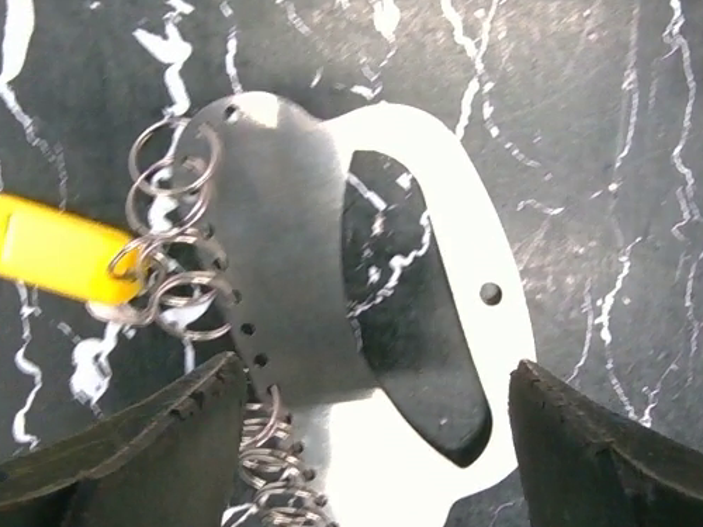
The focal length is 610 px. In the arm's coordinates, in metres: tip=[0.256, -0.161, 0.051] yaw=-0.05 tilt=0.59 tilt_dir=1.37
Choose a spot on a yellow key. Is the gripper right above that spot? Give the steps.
Yellow key: at (28, 243)
Going straight down, the gripper lands at: (364, 320)
Error right in the picture ≈ -0.089 m
Error up in the picture ≈ 0.027 m
Picture right, in the arm's axes = (cos(yaw), sin(yaw)) = (cos(-0.05), sin(-0.05)) = (0.999, -0.050)
Picture up, in the arm's axes = (-sin(yaw), cos(yaw)) = (0.050, 0.999)
Move = error right × picture right + error up × picture up = -0.089 × (0.999, -0.050) + 0.027 × (0.050, 0.999) = (-0.088, 0.031) m
Target = tip + move = (0.256, -0.161) + (-0.088, 0.031) = (0.168, -0.130) m
Distance to move = √((-0.088)² + 0.031²) = 0.093 m
Lined up (within 0.02 m)? 0.093 ≥ 0.02, so no
